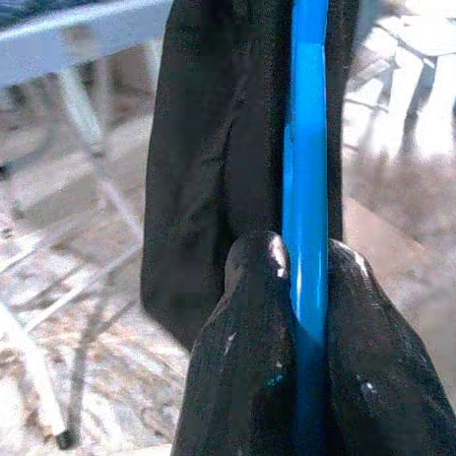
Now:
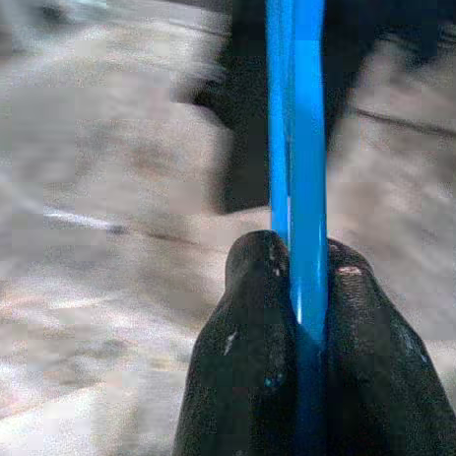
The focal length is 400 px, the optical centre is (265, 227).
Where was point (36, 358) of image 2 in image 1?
[133, 400]
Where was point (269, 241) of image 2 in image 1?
on the gripper
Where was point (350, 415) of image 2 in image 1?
on the gripper
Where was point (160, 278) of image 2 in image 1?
hidden
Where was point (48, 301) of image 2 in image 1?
[151, 344]
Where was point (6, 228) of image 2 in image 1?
[126, 265]
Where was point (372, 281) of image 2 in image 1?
on the gripper
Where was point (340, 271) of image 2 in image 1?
on the gripper
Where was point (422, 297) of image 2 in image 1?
out of view
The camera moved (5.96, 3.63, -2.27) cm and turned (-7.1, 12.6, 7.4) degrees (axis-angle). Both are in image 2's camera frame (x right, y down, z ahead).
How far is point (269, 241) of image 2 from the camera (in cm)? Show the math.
Same point in image 1: it moves with the camera, so can't triangulate
Depth ≈ 7.9 cm
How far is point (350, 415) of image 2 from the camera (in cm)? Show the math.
Same point in image 1: it moves with the camera, so can't triangulate
Depth ≈ 5.7 cm
